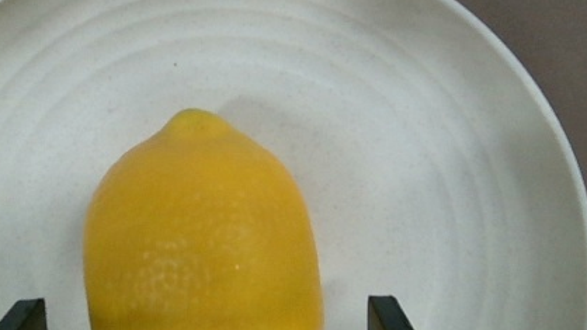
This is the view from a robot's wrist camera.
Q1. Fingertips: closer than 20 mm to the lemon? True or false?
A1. False.

